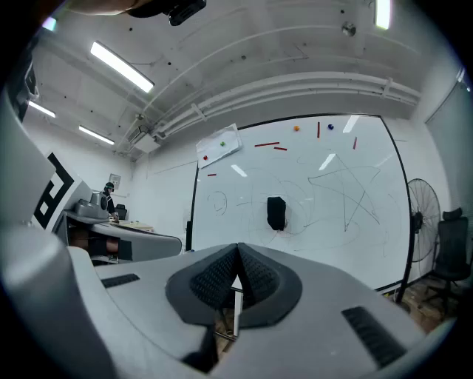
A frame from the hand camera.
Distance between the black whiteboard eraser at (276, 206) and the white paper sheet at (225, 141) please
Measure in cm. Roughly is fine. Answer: 50 cm
